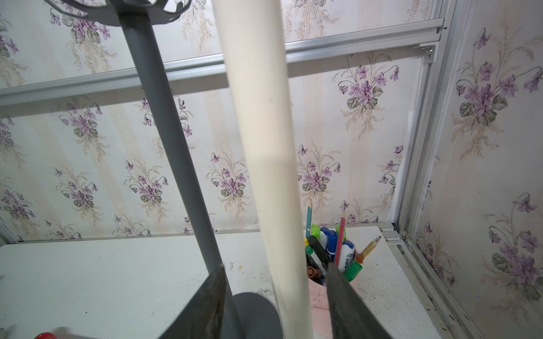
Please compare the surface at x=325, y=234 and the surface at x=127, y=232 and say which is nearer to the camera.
the surface at x=325, y=234
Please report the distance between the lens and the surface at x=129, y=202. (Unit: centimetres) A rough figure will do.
about 55 cm
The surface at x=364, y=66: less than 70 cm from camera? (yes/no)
yes
